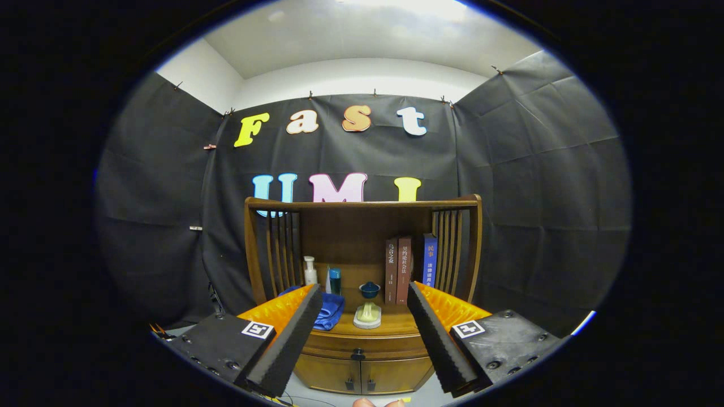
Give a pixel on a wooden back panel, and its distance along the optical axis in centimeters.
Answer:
[350,232], 72.0 centimeters

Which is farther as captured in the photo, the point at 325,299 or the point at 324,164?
the point at 324,164

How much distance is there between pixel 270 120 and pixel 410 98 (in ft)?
3.45

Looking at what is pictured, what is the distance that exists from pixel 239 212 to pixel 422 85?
177.8cm

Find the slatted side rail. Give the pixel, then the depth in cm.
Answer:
[455,254], 46.9 cm

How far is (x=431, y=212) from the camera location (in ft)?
2.32

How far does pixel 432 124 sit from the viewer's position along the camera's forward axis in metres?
1.07

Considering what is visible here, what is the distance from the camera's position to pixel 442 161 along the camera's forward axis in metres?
1.05

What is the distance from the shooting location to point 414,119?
107.3 centimetres

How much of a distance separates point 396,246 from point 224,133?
1.59 m

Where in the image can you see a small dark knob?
(357, 355)

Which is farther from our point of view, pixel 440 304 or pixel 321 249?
pixel 321 249

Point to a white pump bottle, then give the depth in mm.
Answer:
(310, 271), 594 mm

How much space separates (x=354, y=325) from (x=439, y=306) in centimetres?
43.9

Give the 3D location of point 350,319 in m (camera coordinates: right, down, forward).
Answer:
(-0.044, 0.365, 0.454)

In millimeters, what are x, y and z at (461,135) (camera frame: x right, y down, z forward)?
(648, -591, 1041)

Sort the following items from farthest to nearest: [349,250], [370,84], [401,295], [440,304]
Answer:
[370,84] → [349,250] → [401,295] → [440,304]

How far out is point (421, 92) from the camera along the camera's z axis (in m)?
1.13

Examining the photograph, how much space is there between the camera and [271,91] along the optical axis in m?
1.13

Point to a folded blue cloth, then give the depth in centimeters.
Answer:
[331,311], 42.0 centimeters

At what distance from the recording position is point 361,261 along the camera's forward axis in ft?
2.34

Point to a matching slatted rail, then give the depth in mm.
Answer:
[277,254], 527 mm

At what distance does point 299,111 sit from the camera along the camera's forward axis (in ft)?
3.52
